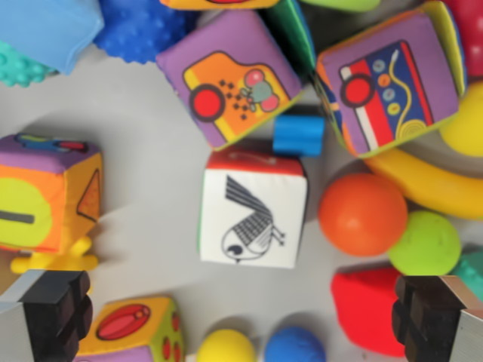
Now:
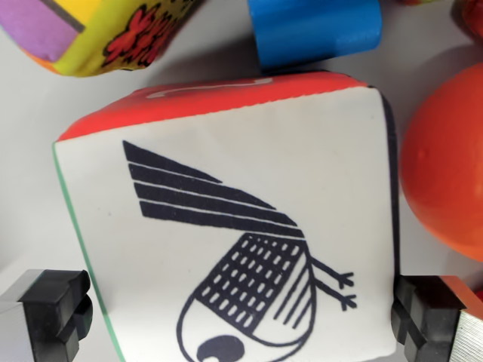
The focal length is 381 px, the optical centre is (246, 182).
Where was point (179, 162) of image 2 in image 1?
[241, 184]
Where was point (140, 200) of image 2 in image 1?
[226, 193]
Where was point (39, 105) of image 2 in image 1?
[171, 136]
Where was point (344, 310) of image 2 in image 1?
[280, 246]
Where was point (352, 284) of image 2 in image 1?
[284, 237]
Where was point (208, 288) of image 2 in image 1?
[237, 226]
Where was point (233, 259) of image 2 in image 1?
[248, 219]
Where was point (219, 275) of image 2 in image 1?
[242, 223]
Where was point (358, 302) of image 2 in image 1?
[285, 244]
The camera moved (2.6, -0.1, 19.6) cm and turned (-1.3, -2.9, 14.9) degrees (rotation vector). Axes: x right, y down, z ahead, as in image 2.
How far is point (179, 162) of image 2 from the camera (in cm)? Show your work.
In image 1: (241, 184)
Lens distortion: small
With the camera's turn undone = (241, 184) rotated by (1.3, 2.9, -14.9) degrees = (260, 174)
Disparity in x = 260 − 179 = 81 px
Pixels from centre = 260 − 246 = 14 px
Depth = (focal length × move right − pixels from centre × move ahead) ÷ disparity = (381 × 2.6 − 14 × 19.6) ÷ 81 = (990.6 − 274.4) ÷ 81 = 716.2 ÷ 81 = 8.8 cm
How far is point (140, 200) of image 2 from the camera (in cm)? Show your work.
In image 1: (226, 193)
Lens distortion: small
With the camera's turn undone = (226, 193) rotated by (1.3, 2.9, -14.9) degrees = (247, 187)
Disparity in x = 247 − 140 = 107 px
Pixels from centre = 247 − 246 = 1 px
Depth = (focal length × move right − pixels from centre × move ahead) ÷ disparity = (381 × 2.6 − 1 × 19.6) ÷ 107 = (990.6 − 19.6) ÷ 107 = 971 ÷ 107 = 9.1 cm
